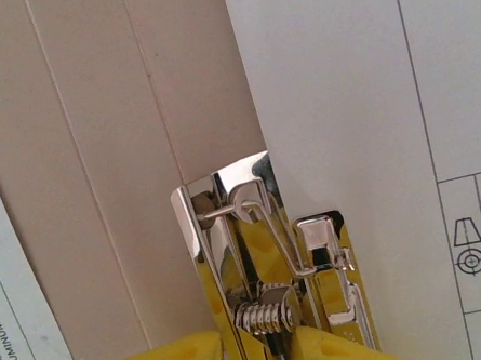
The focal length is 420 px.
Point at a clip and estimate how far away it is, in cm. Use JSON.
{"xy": [276, 275], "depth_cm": 9.1}
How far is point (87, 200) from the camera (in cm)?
9.3
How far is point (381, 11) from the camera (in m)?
0.077
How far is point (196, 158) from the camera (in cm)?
9.0
